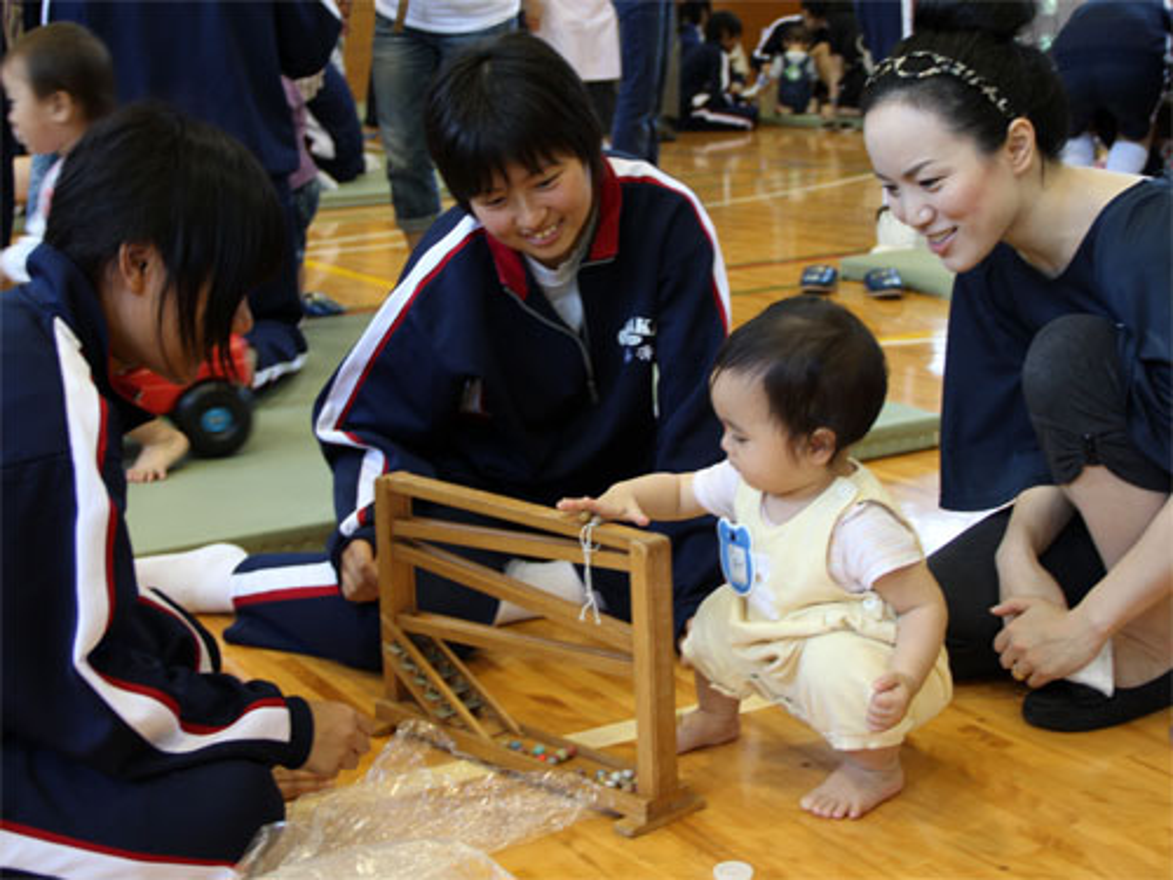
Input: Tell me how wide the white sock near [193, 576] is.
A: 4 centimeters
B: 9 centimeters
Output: B
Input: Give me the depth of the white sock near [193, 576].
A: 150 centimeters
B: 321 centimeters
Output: B
